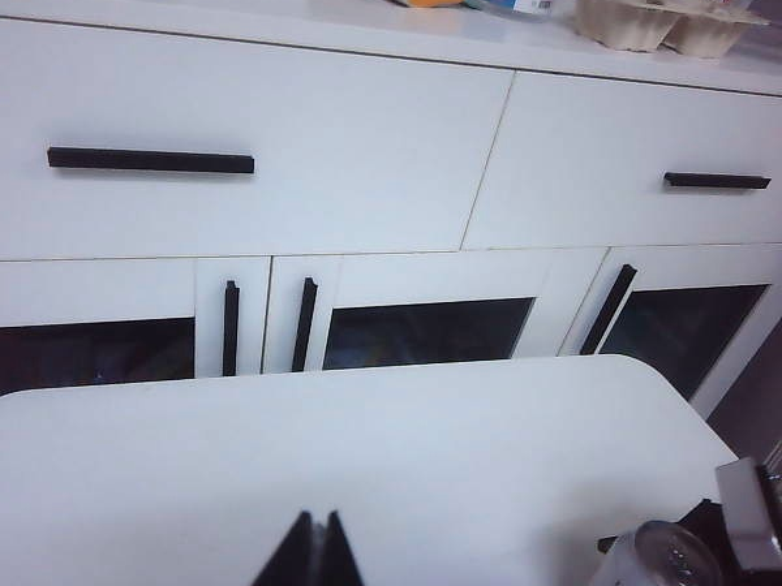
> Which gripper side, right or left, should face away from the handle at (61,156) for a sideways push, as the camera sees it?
right
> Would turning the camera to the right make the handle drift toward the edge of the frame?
yes
